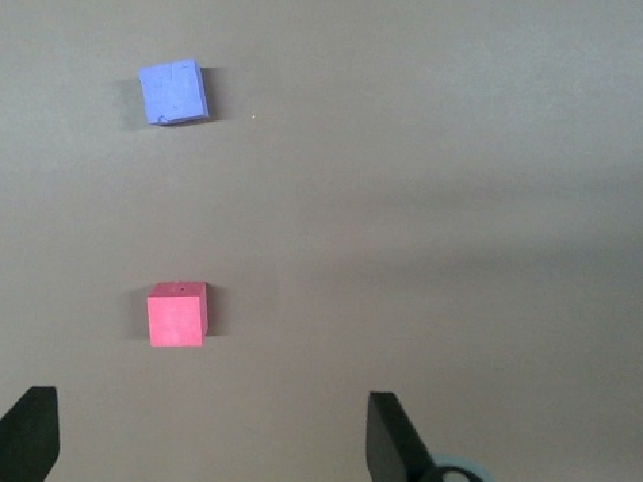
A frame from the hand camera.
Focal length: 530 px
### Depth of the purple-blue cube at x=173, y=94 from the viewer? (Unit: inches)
21.9

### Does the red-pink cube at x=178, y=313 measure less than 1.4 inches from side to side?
nope

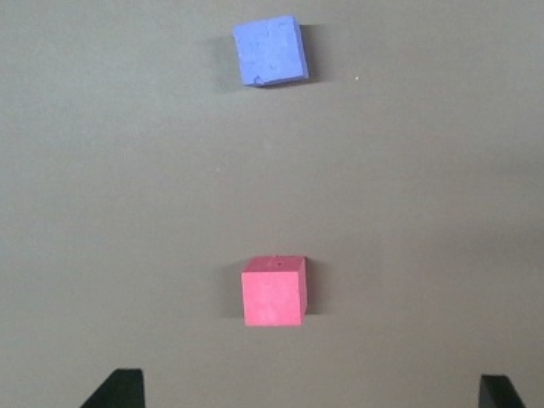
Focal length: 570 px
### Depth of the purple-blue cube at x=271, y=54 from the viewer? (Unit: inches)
21.9

